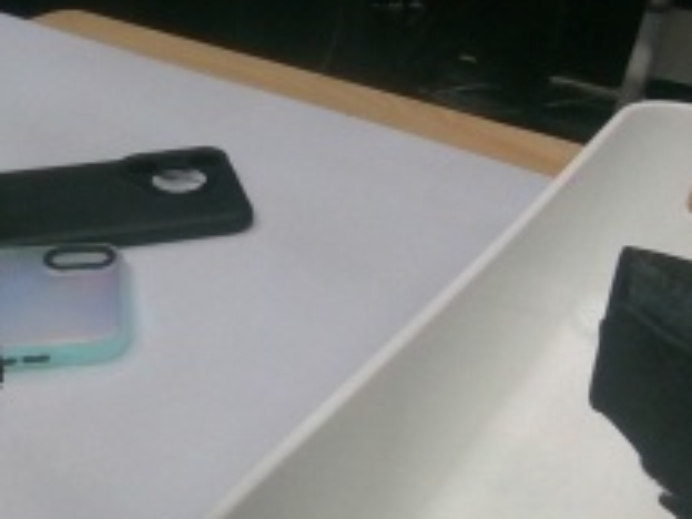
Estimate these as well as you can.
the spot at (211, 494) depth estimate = 237 mm.
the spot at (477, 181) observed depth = 429 mm.
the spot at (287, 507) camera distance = 146 mm.
